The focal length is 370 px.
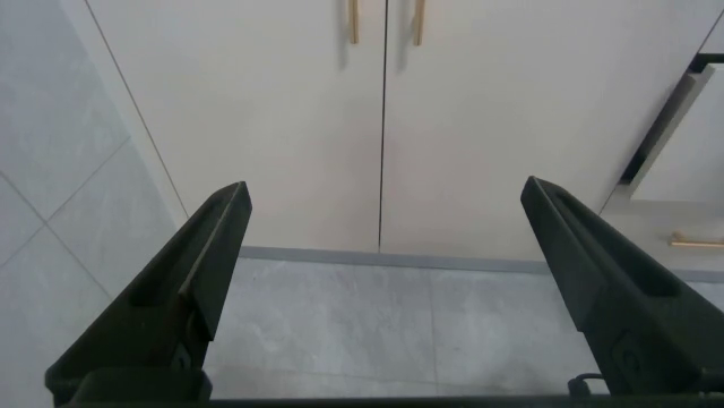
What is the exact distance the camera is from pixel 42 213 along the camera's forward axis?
0.46m

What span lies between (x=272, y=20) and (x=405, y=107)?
22.4 cm

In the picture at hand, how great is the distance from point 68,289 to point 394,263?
0.64m

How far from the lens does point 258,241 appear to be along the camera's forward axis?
0.81 meters

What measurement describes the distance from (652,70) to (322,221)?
59.0cm

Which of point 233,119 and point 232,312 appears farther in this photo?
point 232,312

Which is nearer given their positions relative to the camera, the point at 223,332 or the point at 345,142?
the point at 345,142

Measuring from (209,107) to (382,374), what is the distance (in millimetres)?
607

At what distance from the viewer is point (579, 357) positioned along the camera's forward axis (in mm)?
777

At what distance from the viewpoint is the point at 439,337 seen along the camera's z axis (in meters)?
0.81

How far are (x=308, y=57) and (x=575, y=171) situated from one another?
48.7cm

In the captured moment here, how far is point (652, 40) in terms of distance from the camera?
0.48m

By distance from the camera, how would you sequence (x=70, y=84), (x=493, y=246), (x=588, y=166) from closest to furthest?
(x=70, y=84), (x=588, y=166), (x=493, y=246)

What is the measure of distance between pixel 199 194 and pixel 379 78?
1.373 ft

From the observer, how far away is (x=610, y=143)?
0.59 m

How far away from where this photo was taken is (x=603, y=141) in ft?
1.93

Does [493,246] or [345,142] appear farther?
[493,246]

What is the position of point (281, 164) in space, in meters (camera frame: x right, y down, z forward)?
(-0.146, -0.075, 0.653)

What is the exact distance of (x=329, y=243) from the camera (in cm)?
80.5

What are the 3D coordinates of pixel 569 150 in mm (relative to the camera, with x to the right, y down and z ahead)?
(343, -94, 605)

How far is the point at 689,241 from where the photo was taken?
2.406 feet

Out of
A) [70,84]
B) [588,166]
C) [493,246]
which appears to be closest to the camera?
[70,84]

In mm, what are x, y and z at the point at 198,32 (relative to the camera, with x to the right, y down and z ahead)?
(-225, -238, 495)
